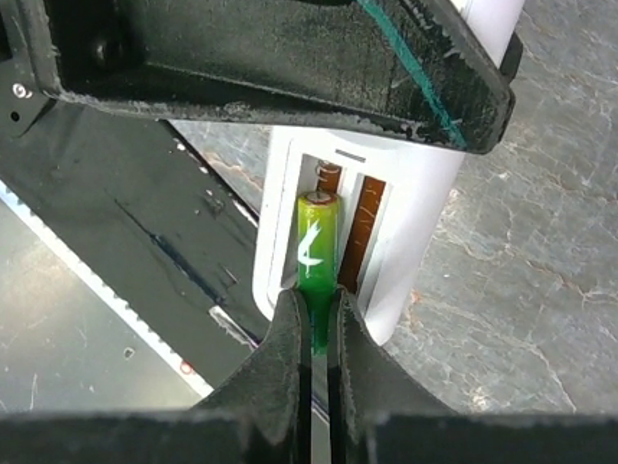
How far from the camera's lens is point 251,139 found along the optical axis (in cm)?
32.4

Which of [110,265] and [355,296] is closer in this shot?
[355,296]

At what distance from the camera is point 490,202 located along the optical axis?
302mm

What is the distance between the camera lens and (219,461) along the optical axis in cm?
4.3

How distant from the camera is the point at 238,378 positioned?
90mm

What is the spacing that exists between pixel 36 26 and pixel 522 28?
0.236 m

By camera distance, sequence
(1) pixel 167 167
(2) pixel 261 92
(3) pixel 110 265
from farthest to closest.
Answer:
(3) pixel 110 265 → (1) pixel 167 167 → (2) pixel 261 92

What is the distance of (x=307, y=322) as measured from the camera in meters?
0.127

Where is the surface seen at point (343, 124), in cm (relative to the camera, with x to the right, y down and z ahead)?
(0.6, -2.0, 10.4)

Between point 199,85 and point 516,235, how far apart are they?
0.241 m

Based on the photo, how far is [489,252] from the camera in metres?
0.313

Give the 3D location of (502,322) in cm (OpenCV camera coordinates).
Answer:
(11.3, 5.3, 32.7)

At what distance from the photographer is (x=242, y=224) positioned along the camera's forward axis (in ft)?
1.130

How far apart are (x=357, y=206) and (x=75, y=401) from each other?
1.248 feet

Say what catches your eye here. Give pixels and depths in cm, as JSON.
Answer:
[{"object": "green battery", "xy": [319, 255], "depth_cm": 13.7}]

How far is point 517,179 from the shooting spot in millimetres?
294

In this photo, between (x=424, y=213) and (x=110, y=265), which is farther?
(x=110, y=265)

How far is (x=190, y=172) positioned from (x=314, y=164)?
0.223 meters
